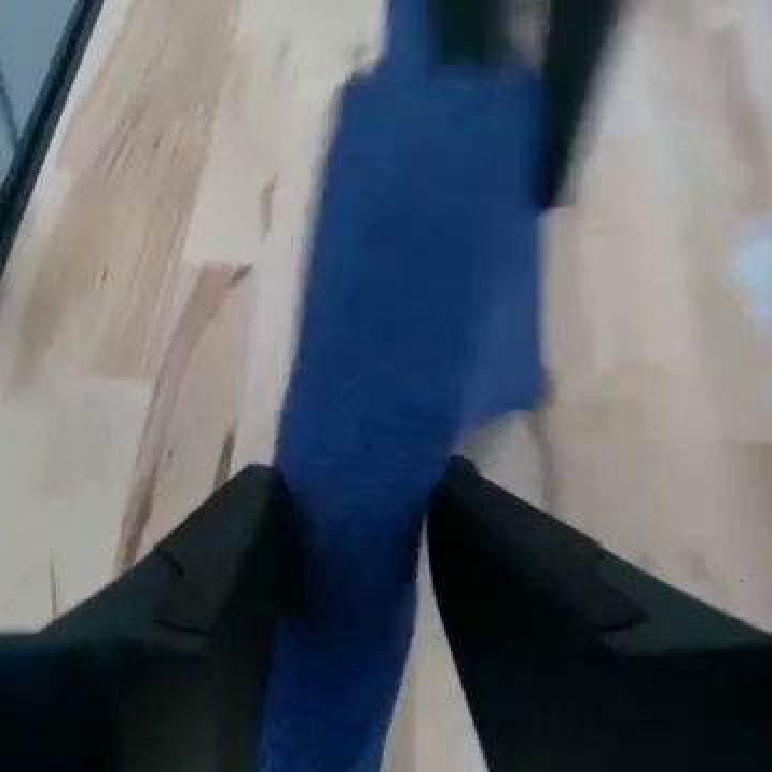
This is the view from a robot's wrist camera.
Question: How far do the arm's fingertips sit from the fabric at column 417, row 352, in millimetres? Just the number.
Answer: 31

